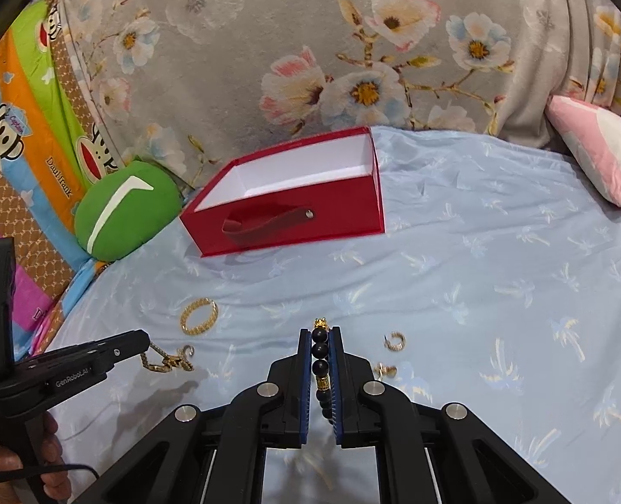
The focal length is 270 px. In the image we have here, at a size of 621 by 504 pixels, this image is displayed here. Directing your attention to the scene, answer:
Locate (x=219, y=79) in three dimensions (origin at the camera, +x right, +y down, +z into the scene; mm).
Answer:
(-228, -434, 534)

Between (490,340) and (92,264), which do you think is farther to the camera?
(92,264)

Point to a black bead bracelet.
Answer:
(321, 361)

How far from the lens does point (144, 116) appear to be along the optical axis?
1.928ft

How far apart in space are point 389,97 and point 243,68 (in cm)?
35.6

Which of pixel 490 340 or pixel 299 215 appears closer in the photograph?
pixel 490 340

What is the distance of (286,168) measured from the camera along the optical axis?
58.9 cm

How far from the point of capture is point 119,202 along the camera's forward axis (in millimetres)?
614

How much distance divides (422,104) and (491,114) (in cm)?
18.4

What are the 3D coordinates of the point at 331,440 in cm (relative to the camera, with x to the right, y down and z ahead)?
(1.5, 14.2, 16.4)

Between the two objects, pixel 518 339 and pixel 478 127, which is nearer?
pixel 518 339

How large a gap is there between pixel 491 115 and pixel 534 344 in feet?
1.958

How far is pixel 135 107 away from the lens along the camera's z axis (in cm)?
56.2

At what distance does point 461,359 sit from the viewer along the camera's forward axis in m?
0.186

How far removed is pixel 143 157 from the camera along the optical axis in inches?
27.72

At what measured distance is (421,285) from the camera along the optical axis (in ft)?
0.879

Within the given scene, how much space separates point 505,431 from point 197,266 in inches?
18.81

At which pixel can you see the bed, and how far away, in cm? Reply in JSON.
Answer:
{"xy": [433, 270], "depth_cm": 28.0}

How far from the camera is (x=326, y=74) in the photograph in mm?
521
